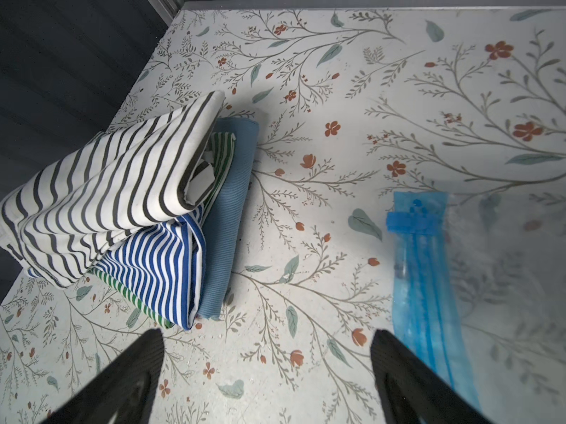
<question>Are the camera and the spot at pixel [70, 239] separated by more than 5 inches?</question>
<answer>yes</answer>
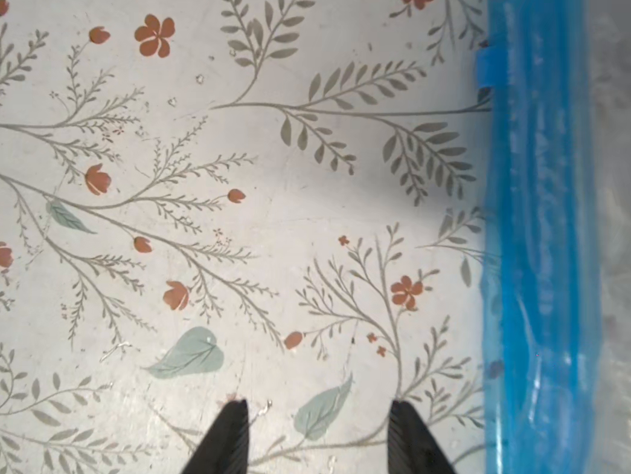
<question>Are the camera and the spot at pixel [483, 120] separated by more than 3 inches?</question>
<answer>yes</answer>
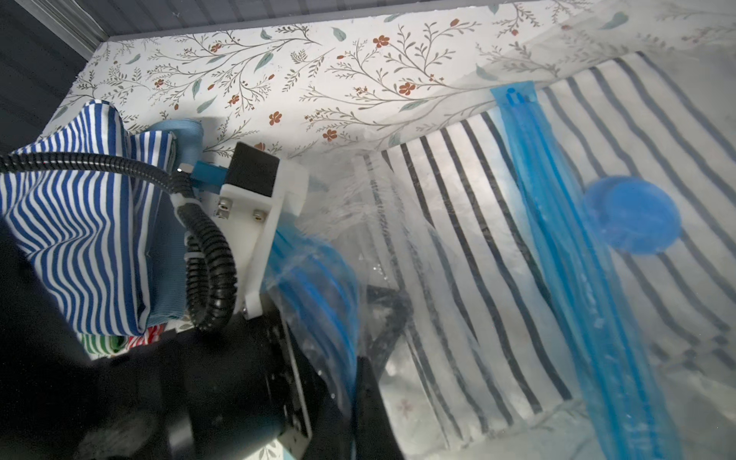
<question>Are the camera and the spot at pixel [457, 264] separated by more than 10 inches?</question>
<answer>no</answer>
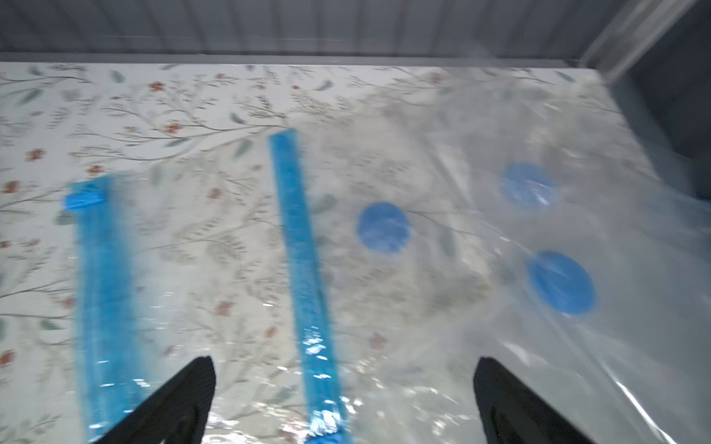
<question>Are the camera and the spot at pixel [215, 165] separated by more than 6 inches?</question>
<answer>yes</answer>
